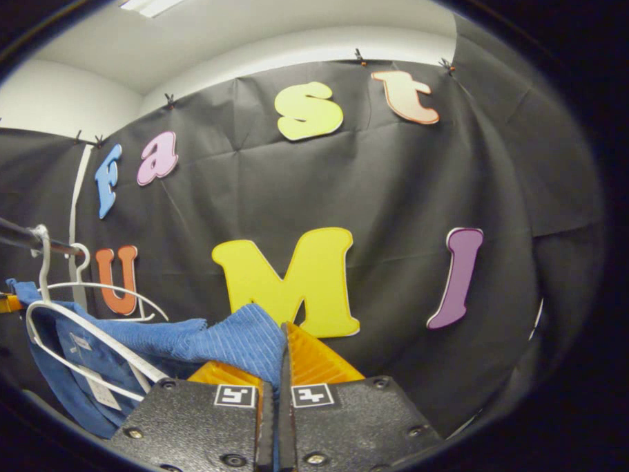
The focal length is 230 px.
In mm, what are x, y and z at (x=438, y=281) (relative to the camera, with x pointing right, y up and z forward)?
(302, -119, 457)

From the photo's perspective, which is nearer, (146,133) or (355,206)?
(355,206)

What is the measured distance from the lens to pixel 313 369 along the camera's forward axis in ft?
0.278

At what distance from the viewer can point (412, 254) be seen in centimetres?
47.6

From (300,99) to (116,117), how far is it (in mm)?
1858

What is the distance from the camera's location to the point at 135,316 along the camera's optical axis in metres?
0.543

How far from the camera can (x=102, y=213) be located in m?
0.605

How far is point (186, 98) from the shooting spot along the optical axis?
639 mm

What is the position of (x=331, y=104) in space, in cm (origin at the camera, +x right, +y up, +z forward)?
(7.4, 45.5, 56.9)

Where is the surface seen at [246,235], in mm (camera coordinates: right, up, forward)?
(-168, 2, 532)

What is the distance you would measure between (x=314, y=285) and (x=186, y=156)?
0.607m

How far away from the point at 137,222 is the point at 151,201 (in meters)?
0.103

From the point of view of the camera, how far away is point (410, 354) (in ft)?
1.488

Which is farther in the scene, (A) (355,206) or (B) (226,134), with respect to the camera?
(B) (226,134)

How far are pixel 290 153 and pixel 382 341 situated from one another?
59.5 centimetres

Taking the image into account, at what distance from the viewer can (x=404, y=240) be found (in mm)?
485

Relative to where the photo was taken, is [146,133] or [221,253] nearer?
[221,253]

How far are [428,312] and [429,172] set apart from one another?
1.264ft

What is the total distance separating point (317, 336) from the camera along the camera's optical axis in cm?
47.2

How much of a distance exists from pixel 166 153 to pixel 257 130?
352 millimetres

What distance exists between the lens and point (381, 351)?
0.456 metres
